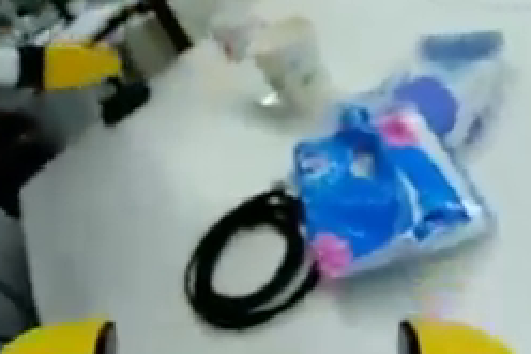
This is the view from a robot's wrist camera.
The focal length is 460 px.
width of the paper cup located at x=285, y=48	6 centimeters
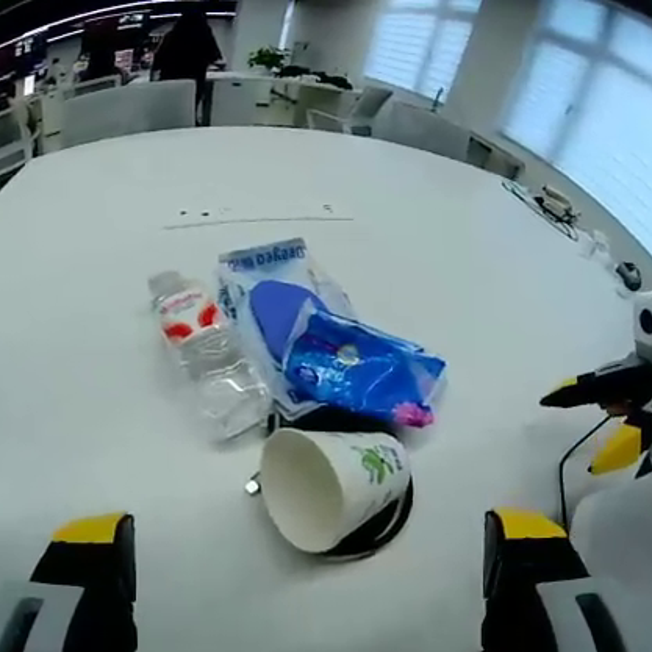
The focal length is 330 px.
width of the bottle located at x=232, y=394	5 centimeters
